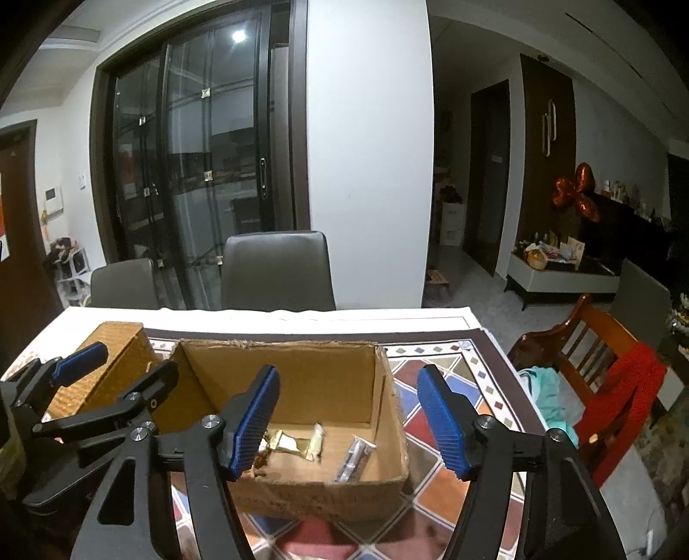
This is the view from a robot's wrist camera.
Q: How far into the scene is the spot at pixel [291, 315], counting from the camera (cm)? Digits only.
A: 59.6
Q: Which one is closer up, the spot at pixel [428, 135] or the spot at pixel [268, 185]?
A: spot at pixel [428, 135]
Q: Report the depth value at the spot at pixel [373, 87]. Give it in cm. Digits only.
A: 93.1
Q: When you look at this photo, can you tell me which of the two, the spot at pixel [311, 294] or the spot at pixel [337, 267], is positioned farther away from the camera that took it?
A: spot at pixel [337, 267]
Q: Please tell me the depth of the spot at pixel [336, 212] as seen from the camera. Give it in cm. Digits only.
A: 122.6
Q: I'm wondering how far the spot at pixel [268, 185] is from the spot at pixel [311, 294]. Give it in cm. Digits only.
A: 75.1
